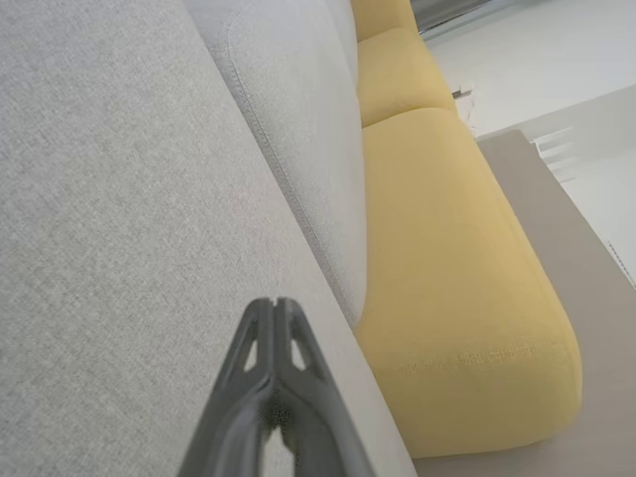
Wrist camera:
depth offset pixel (596,38) relative to pixel (62,0) = 2080 millimetres
distance camera to pixel (231,393) = 73 millimetres
camera range to pixel (550,246) = 1348 millimetres
closer one (pixel (579,163), pixel (586,453)) = Pixel (586,453)
estimated 3D distance, pixel (596,38) to pixel (231,393) = 2763 millimetres
pixel (74,214) depth = 176 millimetres
